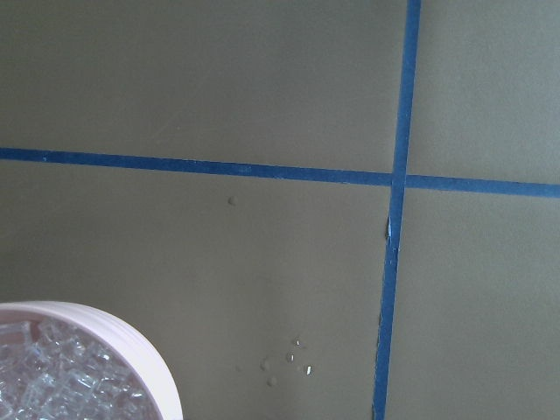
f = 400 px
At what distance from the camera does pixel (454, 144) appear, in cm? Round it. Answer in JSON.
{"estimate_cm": 31}
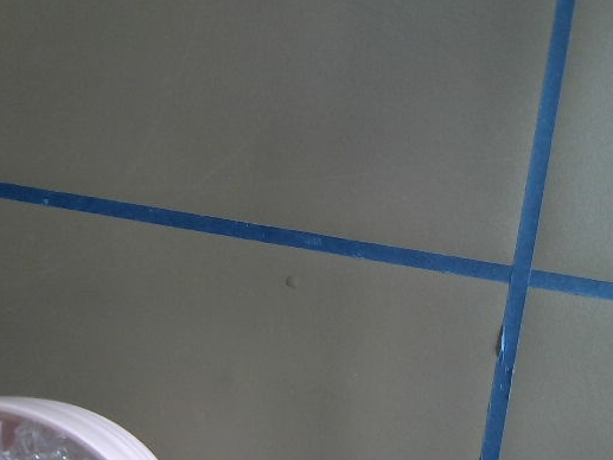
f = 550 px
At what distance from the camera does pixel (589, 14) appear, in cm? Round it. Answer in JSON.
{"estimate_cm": 32}
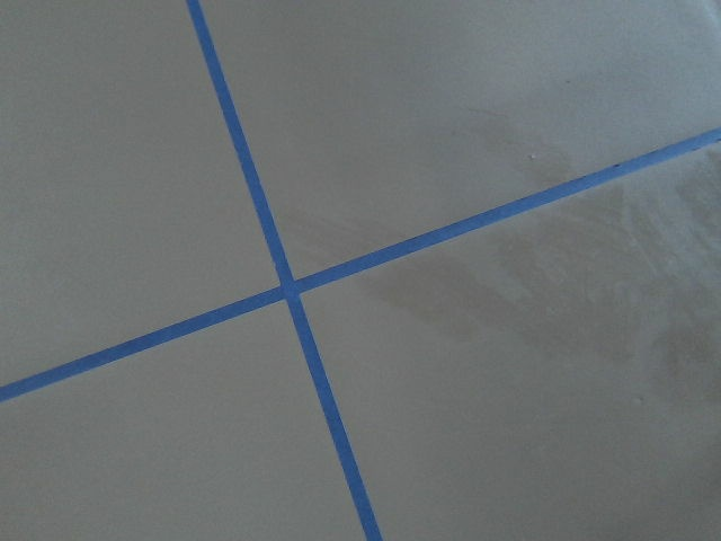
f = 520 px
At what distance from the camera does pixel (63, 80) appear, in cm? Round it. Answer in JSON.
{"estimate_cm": 40}
